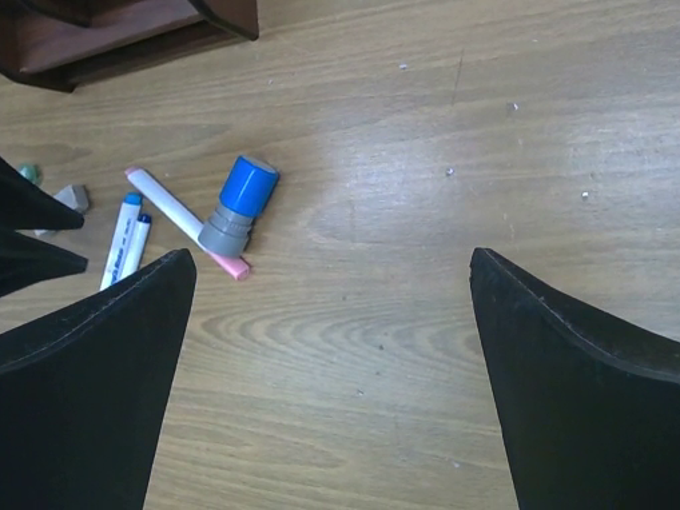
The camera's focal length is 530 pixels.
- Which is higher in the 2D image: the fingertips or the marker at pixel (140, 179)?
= the marker at pixel (140, 179)
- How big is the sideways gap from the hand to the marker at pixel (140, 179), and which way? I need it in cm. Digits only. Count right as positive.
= -14.3
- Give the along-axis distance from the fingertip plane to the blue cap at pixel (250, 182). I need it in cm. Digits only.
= 12.9
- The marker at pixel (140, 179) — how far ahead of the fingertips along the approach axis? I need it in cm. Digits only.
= 16.9
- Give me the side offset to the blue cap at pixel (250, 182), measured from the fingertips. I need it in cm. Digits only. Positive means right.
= -5.4
